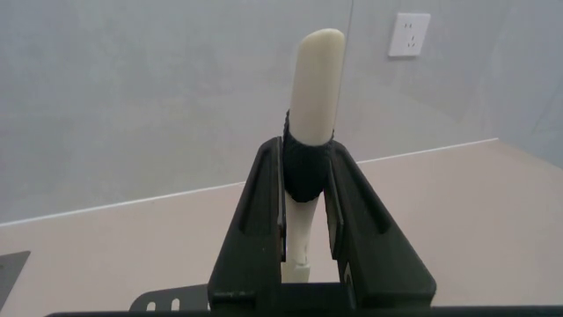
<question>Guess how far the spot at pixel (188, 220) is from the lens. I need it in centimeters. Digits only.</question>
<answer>50</answer>
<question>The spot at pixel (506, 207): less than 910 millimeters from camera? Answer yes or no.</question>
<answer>yes</answer>
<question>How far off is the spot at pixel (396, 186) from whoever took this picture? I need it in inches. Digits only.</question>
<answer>26</answer>
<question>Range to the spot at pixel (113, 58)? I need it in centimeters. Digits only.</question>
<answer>42</answer>
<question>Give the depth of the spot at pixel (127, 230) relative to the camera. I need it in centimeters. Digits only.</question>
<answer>47</answer>
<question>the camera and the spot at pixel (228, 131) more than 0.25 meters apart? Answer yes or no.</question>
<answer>yes</answer>
